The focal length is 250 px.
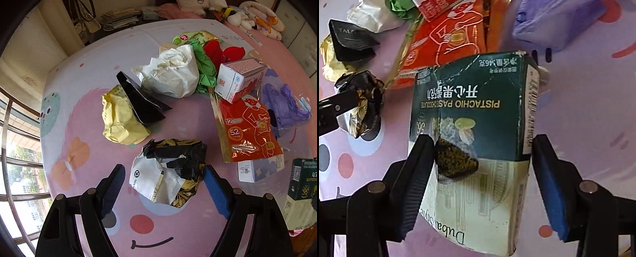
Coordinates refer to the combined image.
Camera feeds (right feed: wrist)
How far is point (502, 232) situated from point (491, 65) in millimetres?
75

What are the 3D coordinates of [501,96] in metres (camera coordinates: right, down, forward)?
(0.010, -0.013, 0.104)

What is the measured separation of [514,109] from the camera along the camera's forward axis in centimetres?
10.1

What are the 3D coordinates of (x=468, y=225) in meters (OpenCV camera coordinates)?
(-0.004, 0.046, 0.112)

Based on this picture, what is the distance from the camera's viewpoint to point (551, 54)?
232mm

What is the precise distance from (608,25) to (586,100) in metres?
0.087

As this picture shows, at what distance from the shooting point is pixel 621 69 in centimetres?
20.5

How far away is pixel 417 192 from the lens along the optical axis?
0.095 metres

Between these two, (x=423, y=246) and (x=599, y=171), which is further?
(x=423, y=246)

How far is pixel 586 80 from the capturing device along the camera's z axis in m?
0.217

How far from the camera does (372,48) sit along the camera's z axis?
0.321 m

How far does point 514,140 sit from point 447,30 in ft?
0.584

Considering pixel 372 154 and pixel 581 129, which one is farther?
pixel 372 154

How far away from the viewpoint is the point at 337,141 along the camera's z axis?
1.030ft

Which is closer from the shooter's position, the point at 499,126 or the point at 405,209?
the point at 405,209

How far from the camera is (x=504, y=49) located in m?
0.249

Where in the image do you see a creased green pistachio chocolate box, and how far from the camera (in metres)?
[478,138], 0.110 metres

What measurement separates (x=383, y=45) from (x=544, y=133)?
0.243 metres
